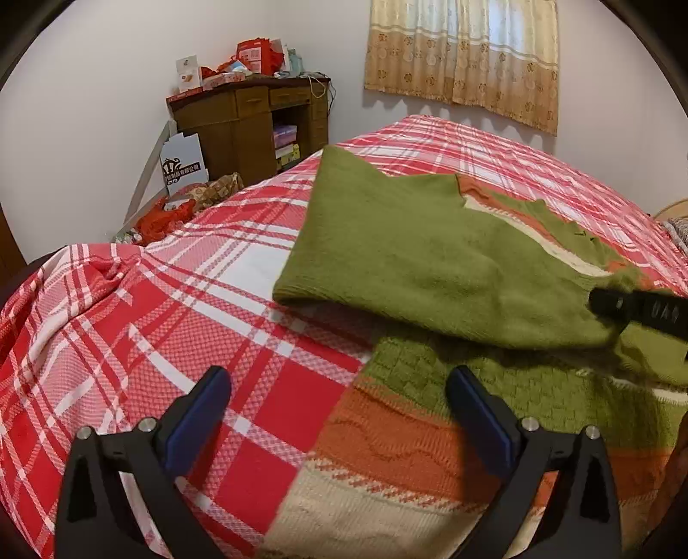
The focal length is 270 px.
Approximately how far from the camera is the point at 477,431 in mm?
74

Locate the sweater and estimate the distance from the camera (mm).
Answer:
(413, 257), 122 mm

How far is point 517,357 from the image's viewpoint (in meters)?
0.11

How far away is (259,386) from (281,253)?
3.58 inches

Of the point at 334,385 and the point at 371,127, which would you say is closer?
the point at 334,385

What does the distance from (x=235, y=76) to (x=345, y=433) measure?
1.51 m

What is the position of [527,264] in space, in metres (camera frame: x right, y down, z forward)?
(0.117, -0.017, 0.129)

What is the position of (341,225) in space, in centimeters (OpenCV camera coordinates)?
(0.3, -3.4, 13.2)

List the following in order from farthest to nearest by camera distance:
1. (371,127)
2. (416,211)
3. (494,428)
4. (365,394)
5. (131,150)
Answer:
(371,127) → (131,150) → (416,211) → (365,394) → (494,428)

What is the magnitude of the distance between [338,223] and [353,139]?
41.6 centimetres

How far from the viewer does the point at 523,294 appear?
117 mm

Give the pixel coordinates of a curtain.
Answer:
(464, 56)

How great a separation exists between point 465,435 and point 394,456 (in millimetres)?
31

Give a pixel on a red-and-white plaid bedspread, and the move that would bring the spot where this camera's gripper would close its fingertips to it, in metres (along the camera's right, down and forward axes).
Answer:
(151, 327), offset (-0.108, -0.014, -0.005)

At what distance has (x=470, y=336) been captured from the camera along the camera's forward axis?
4.12 inches

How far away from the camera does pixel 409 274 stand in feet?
0.38

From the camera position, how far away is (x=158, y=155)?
1187mm

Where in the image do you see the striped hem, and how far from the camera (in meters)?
(386, 456), 0.082 meters

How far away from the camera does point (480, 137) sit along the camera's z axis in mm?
693

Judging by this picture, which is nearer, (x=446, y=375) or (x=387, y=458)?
(x=387, y=458)

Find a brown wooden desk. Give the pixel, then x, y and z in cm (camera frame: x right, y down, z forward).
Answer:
[244,124], at (-49.4, -90.6, 114.7)

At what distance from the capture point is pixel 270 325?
0.422 feet
